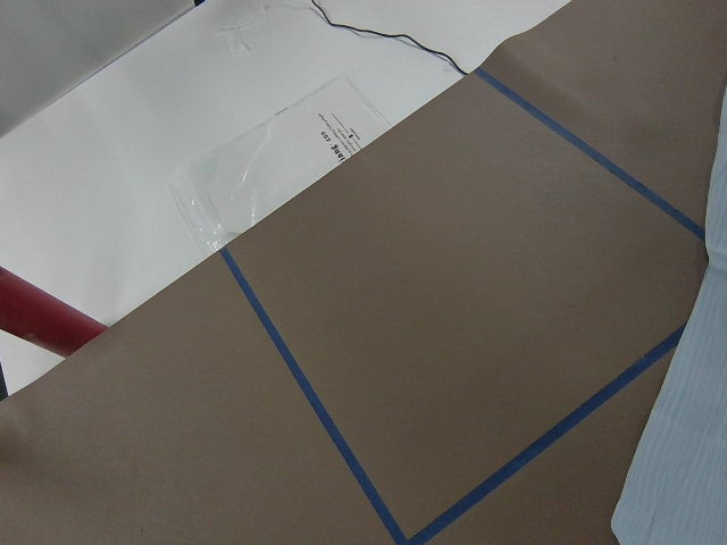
Tell me the distance from the viewpoint to the point at (x=235, y=181).
a) 33.7 inches b) 73.4 inches

a

Depth to the point at (x=375, y=267), please.
a) 23.3 inches b) 16.4 inches

a

For this photo, is the point at (x=197, y=45) or the point at (x=248, y=368) closer to the camera?
a) the point at (x=248, y=368) b) the point at (x=197, y=45)

a

What distance is the point at (x=147, y=508) from the camera at?
a) 20.9 inches b) 10.1 inches

a

The point at (x=197, y=45) to the point at (x=375, y=267), how far?
a) 58.1 inches b) 14.4 inches c) 29.0 inches

c

In this image, is the point at (x=393, y=262) over 30 inches away from the camera?
a) No b) Yes

a

Kindly provide the distance between the point at (x=571, y=261) and the point at (x=235, y=181).
a) 12.0 inches b) 21.4 inches

b

